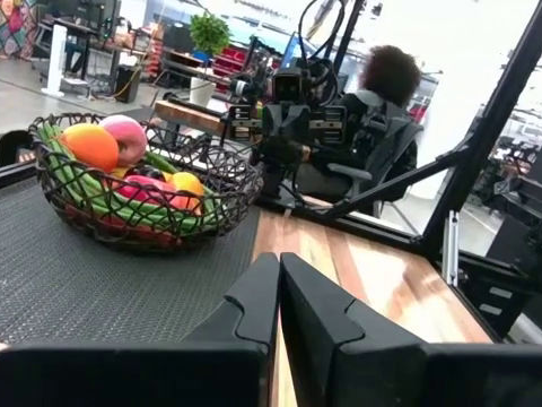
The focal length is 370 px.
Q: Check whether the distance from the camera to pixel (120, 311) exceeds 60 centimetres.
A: No
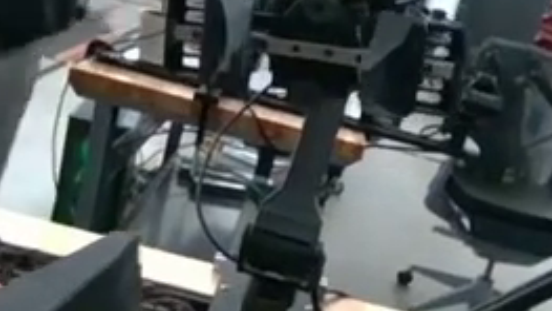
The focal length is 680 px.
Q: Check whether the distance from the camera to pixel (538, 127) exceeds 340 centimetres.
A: No
